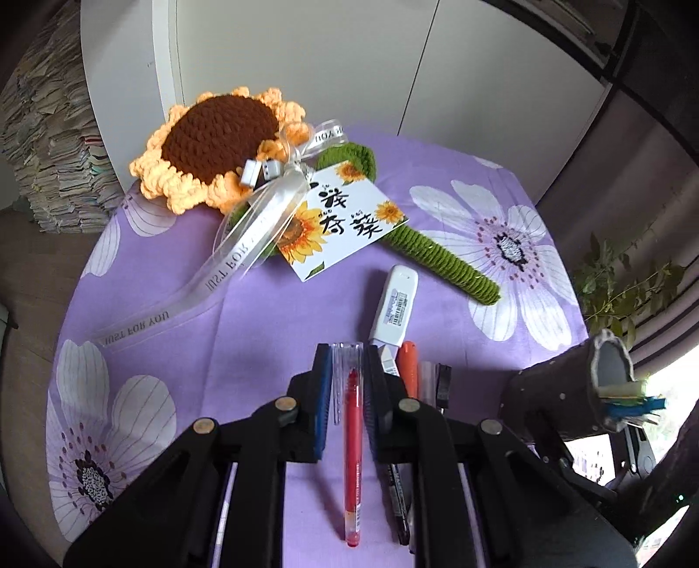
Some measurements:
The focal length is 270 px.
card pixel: (345, 223)
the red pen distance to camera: 119 mm.
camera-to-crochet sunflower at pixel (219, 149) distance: 202 mm.
